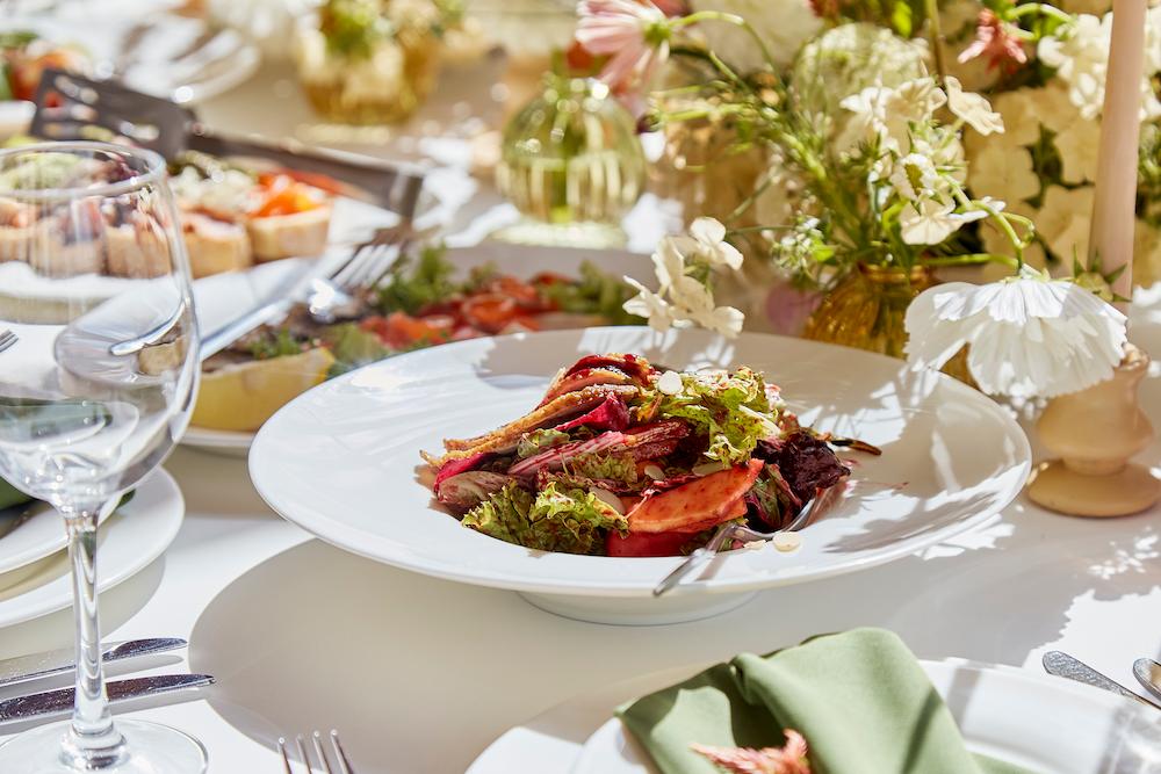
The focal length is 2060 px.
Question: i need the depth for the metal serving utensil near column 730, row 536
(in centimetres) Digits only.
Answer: 74.7

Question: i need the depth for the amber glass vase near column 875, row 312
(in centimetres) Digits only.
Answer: 91.5

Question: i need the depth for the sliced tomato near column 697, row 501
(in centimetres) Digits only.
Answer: 74.9

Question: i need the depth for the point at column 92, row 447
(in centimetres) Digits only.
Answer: 65.4

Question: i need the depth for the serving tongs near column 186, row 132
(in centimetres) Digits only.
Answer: 134.7

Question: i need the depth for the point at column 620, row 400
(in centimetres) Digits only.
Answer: 78.9

